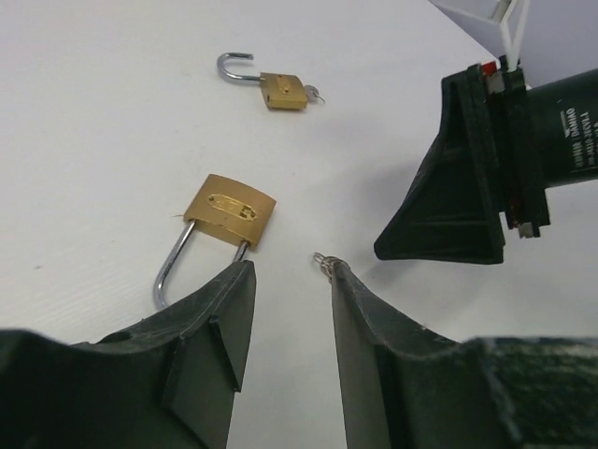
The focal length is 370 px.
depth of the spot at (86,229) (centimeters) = 24.4
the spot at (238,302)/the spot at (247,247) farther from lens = spot at (247,247)
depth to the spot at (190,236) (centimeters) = 26.3
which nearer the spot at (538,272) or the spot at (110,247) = spot at (110,247)
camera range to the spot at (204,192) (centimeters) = 27.0
